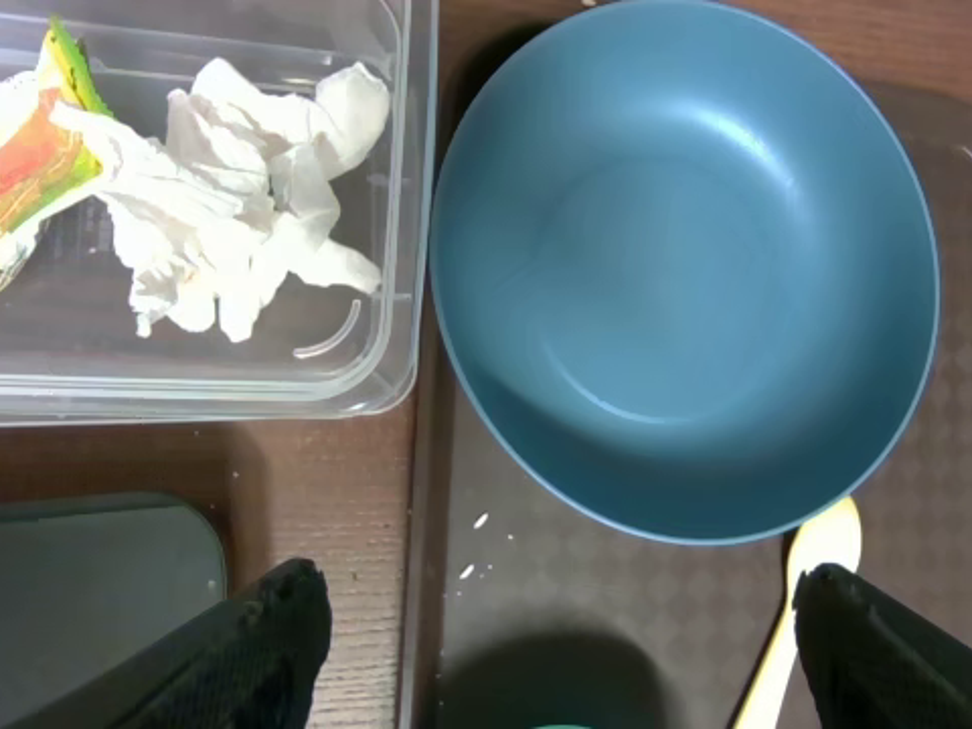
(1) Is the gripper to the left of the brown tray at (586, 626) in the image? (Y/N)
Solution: Y
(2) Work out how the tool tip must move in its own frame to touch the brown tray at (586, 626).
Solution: right: 1.0 centimetres, down: 13.9 centimetres and forward: 12.1 centimetres
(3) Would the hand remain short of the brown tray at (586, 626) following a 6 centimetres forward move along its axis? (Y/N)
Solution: Y
